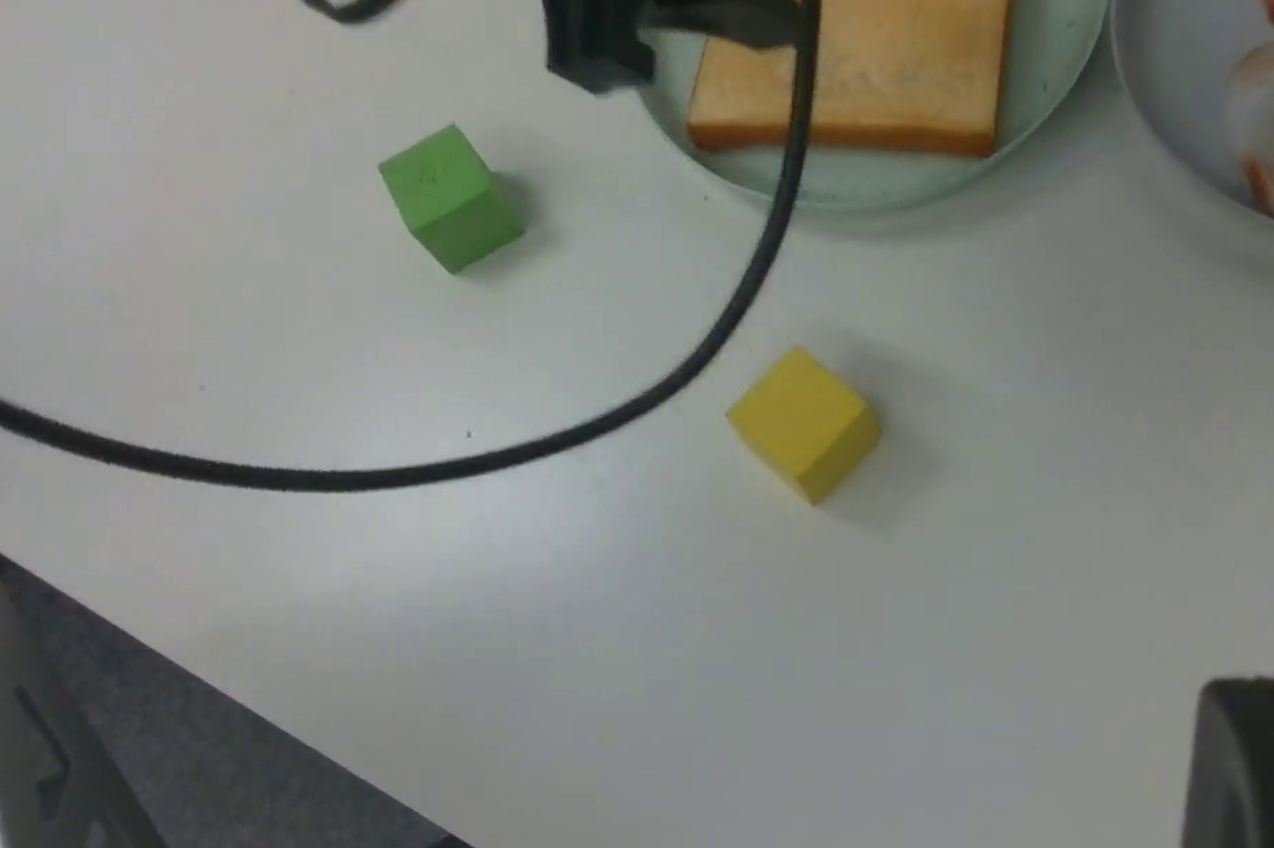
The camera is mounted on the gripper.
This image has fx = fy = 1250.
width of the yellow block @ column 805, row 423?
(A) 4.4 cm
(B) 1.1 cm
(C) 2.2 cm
A
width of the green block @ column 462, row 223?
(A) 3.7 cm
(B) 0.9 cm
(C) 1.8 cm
A
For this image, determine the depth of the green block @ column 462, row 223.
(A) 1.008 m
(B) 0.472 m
B
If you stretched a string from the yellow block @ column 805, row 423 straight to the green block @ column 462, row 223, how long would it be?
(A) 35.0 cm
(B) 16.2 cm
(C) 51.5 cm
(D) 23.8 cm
B
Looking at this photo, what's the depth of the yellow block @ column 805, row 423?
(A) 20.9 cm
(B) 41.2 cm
B
